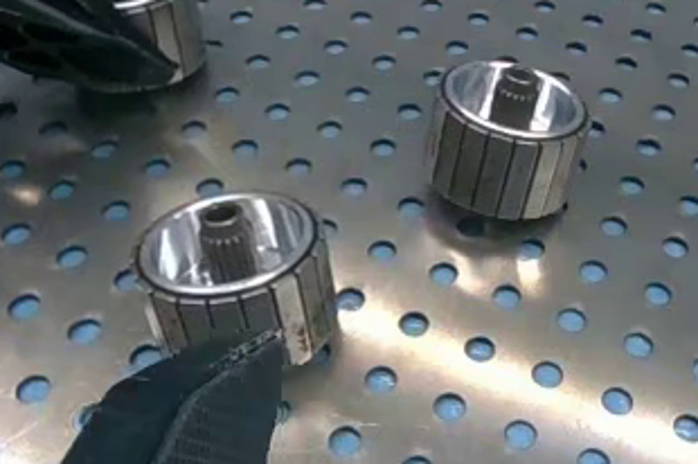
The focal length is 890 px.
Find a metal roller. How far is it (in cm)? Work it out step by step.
Pixel: (509, 122)
Edge pixels: (484, 216), (524, 68)
Size in pixels = √((524 - 484)² + (216 - 68)²) = 153 px
Actual size ≈ 3.5 cm
Distance = focal length × actual size / size in pixels = 890 × 3.5 / 153 = 20.4 cm
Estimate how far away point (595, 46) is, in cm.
26.7
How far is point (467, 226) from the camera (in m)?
0.215
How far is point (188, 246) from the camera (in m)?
0.178
